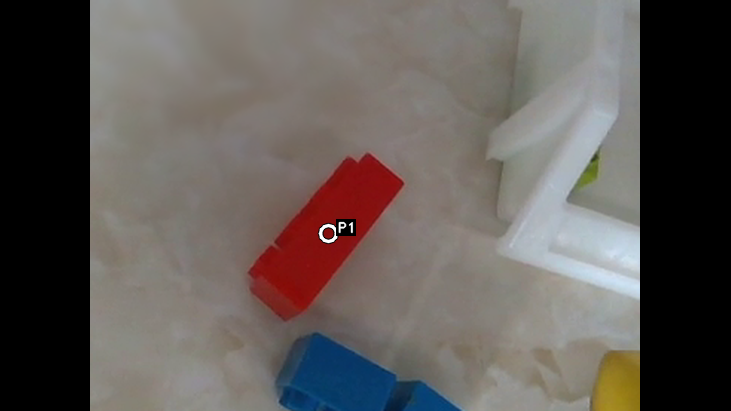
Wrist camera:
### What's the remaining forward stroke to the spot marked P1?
About 10.8 cm.

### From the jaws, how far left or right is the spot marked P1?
Right: 1.0 cm.

